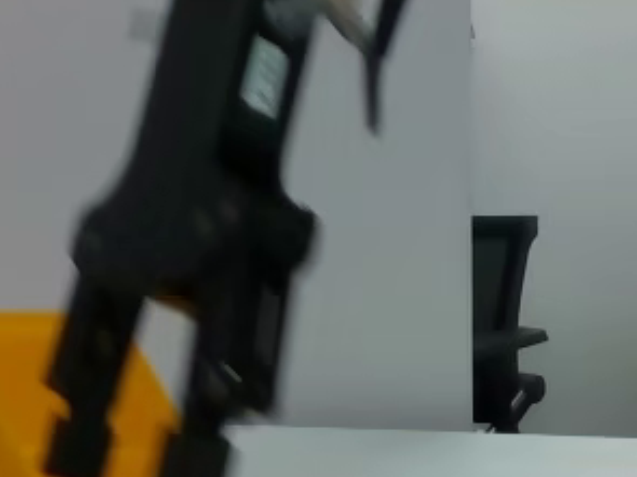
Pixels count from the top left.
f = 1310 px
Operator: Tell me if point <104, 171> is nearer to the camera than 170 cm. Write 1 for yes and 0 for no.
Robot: 1
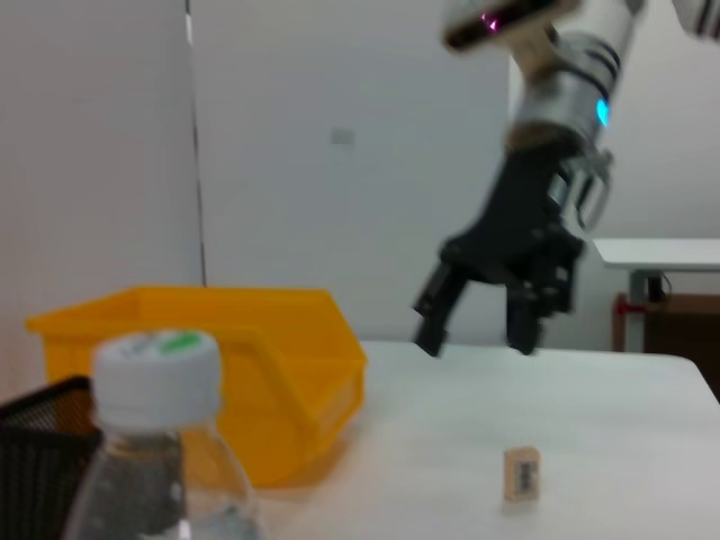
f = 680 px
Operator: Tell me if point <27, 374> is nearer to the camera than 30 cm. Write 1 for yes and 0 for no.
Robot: 0
